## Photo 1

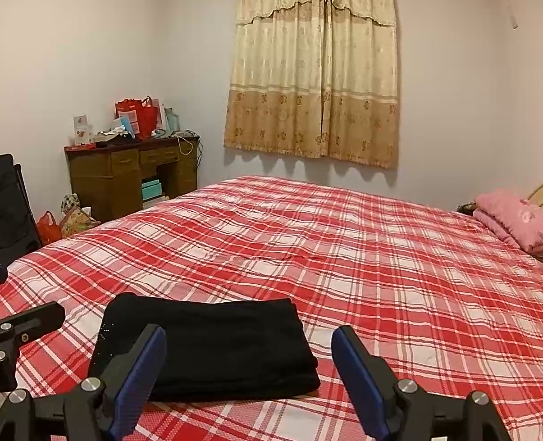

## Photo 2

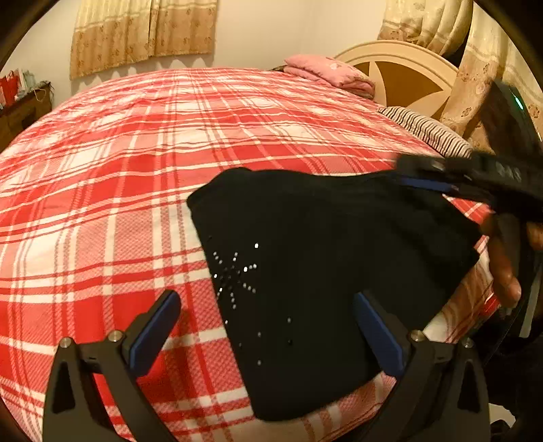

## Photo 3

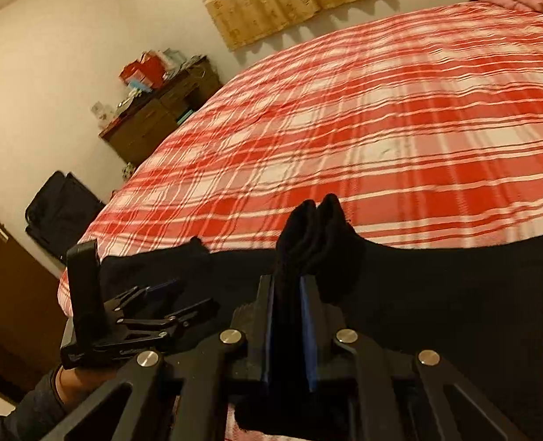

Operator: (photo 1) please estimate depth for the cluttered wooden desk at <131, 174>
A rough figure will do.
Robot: 1.9 m
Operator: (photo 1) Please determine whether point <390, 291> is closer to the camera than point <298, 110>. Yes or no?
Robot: Yes
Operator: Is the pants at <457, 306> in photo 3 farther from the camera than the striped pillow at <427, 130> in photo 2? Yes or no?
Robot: No
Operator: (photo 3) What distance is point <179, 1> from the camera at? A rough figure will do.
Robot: 1.9 m
